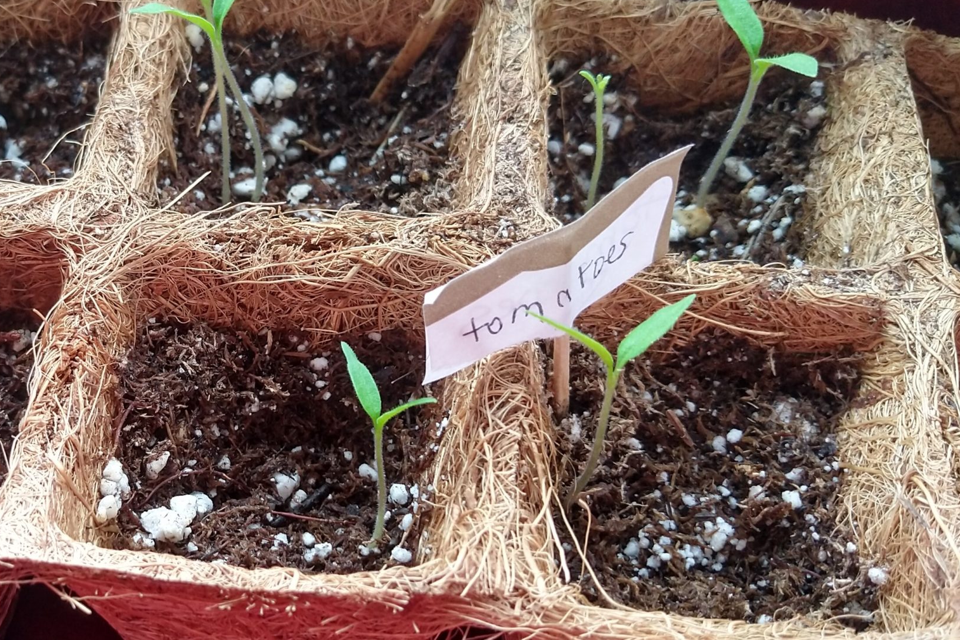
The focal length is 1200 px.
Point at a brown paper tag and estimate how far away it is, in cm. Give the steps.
Position in the image: (553, 273)
Opposite edges: (426, 354), (688, 149)
Span in the image = sqrt((688 - 426)**2 + (354 - 149)**2) = 333 px
Physical span ~ 4.2 cm
Distance = focal length * physical span / span in the image = 1200 * 4.2 / 333 = 15.1 cm
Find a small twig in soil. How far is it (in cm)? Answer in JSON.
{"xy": [423, 26], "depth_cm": 21.6}
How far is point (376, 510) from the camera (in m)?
0.18
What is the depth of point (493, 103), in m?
0.20
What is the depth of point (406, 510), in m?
0.18
